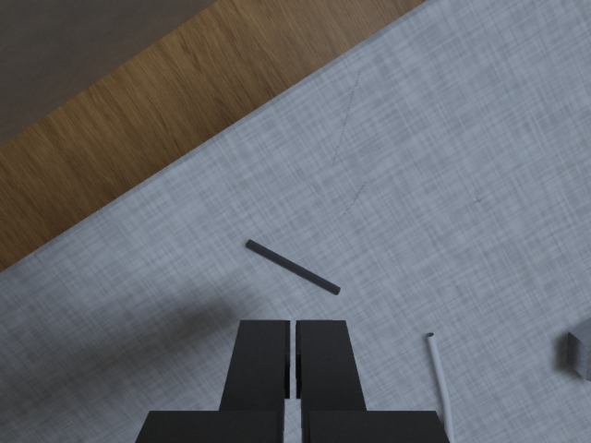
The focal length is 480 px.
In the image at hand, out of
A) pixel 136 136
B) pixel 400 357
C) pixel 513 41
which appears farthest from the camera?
pixel 136 136

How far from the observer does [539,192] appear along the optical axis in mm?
189

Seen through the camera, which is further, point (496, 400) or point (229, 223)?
point (496, 400)

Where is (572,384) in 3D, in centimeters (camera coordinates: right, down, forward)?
(12.1, 7.1, 21.0)

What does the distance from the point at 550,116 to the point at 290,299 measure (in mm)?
122

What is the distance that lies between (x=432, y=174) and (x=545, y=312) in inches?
3.07

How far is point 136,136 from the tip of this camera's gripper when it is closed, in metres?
1.011

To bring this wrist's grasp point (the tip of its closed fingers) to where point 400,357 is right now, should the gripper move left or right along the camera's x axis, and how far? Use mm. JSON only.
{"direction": "right", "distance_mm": 45}

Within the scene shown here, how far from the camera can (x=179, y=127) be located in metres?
1.058

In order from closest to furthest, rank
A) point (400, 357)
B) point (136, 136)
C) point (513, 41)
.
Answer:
point (513, 41)
point (400, 357)
point (136, 136)

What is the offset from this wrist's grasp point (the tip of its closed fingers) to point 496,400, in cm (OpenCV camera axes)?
(8.9, 4.4, 7.4)

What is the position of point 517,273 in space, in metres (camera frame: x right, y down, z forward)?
(0.091, 0.021, 0.197)

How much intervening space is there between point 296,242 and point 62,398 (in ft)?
0.394

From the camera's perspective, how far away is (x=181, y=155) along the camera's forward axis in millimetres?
1073

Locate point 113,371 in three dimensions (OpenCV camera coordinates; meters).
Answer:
(-0.076, 0.063, 0.201)

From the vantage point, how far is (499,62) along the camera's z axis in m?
0.176

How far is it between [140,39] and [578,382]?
93.4cm

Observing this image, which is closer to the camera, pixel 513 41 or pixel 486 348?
pixel 513 41

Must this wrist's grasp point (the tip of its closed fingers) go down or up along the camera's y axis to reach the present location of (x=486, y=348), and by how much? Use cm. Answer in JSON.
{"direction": "down", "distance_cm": 2.0}

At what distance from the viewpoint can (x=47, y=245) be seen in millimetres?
188

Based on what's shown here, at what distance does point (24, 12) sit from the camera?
55.4 centimetres

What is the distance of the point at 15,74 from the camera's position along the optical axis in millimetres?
713

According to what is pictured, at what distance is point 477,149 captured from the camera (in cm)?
18.4

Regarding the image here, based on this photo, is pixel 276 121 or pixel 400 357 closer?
pixel 276 121

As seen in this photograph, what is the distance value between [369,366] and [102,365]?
112 mm

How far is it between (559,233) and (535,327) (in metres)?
0.041

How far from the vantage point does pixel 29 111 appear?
36.75 inches
